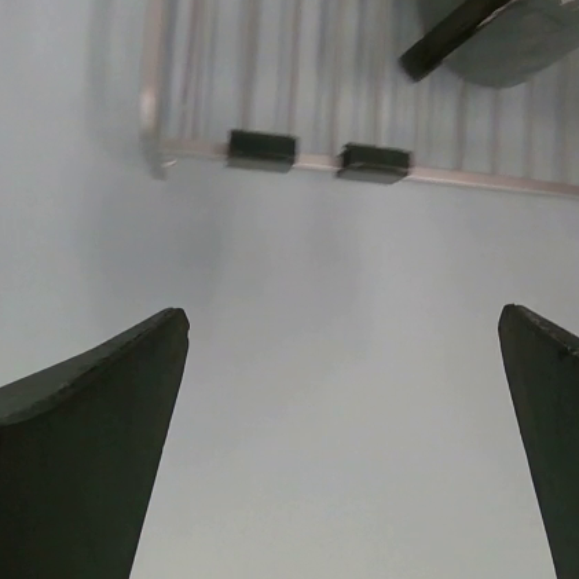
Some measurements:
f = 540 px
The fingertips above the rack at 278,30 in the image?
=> no
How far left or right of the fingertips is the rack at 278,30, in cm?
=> left: 3.5
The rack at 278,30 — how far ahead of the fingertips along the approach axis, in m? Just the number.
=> 0.221
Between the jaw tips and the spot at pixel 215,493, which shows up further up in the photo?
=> the jaw tips
